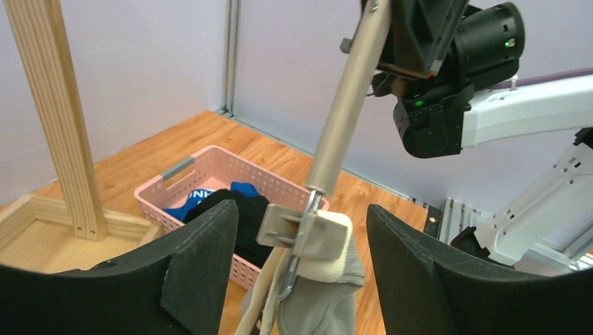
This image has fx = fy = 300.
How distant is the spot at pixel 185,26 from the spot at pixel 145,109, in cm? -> That's roughly 22.5 cm.
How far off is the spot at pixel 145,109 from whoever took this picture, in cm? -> That's 73.0 cm.
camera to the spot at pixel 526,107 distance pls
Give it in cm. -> 31.0 cm.
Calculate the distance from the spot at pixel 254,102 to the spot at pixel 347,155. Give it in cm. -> roughly 34.4 cm
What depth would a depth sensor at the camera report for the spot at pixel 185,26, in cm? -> Approximately 73.1 cm.
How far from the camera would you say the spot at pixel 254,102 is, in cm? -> Depth: 96.7 cm.
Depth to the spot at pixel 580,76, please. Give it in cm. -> 30.9 cm or so.
